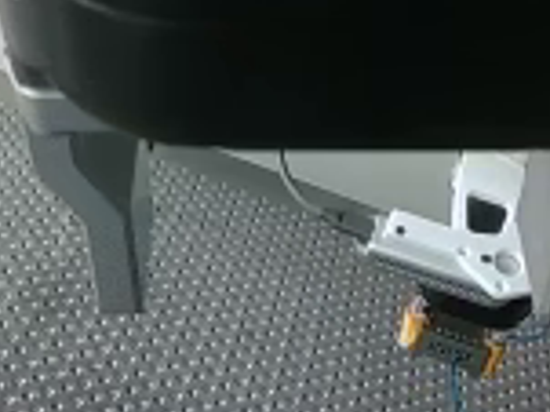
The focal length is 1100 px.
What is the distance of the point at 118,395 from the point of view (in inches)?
29.08

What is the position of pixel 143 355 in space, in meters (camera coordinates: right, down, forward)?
(-0.093, 0.106, 0.782)

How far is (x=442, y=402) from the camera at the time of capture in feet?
2.789

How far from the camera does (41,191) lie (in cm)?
92.1

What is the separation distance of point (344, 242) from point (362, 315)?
0.114 m

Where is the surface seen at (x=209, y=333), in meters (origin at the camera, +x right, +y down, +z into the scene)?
(-0.049, 0.096, 0.829)

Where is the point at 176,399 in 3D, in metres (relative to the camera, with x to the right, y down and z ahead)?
(-0.067, 0.132, 0.753)

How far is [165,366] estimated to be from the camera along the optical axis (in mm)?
780

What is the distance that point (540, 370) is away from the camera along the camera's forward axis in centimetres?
93.6

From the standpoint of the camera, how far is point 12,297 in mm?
790

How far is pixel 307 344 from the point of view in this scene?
85.8cm

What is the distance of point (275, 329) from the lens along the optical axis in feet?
2.820

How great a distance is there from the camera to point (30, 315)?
77.8cm
